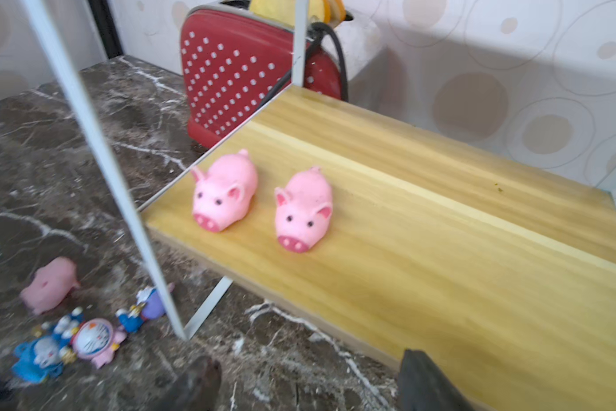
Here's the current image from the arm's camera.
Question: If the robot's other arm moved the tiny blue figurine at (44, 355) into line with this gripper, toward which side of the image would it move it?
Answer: Right.

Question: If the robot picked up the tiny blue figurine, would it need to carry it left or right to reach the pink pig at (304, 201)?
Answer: Right.

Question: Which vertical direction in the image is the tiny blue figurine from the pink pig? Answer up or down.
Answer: Down.

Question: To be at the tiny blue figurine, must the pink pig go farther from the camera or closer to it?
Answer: Farther.

